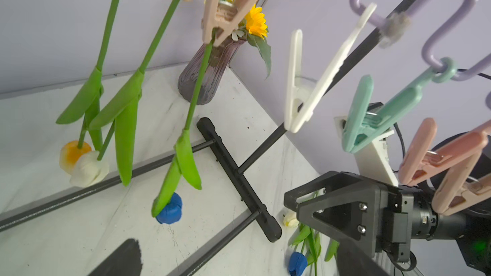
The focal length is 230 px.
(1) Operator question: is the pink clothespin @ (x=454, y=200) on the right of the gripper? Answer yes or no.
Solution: Yes.
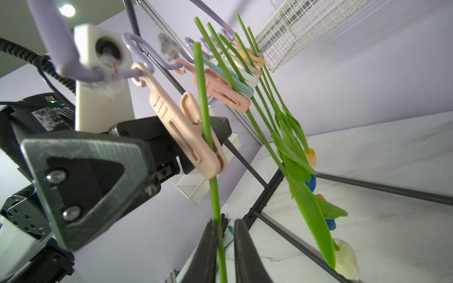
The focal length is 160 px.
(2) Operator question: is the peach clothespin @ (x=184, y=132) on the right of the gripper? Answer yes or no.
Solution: No.
